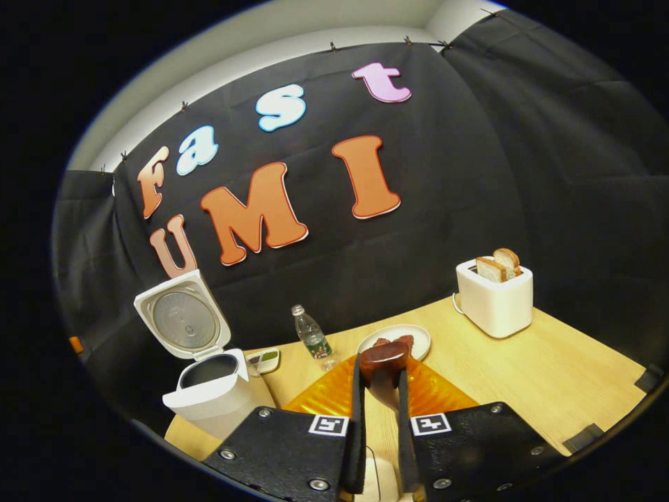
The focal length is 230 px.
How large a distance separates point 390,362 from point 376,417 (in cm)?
35.2

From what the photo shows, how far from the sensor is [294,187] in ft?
2.36

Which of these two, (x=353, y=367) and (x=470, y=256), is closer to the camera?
(x=353, y=367)

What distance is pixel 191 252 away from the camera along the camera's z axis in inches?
31.60

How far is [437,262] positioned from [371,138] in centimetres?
54.0

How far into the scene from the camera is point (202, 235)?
784mm

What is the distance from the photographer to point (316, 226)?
2.419 feet

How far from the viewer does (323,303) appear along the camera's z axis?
0.78 m

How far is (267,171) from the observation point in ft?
2.35

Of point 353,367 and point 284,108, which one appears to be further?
point 284,108

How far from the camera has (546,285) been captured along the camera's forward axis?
53.6cm

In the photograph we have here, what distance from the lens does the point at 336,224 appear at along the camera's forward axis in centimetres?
72.8

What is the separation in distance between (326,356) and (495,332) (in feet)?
1.40

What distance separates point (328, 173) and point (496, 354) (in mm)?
746

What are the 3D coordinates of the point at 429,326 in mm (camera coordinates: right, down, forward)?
(264, 247, 562)

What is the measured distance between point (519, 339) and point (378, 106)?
3.015 ft

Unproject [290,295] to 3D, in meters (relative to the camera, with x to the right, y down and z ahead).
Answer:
(-0.165, 0.180, 0.793)

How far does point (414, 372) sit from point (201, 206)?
91.1cm

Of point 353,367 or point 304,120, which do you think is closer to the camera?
point 353,367

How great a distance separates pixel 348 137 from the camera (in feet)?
2.21

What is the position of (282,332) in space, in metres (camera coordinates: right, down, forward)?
(-0.219, 0.360, 0.825)
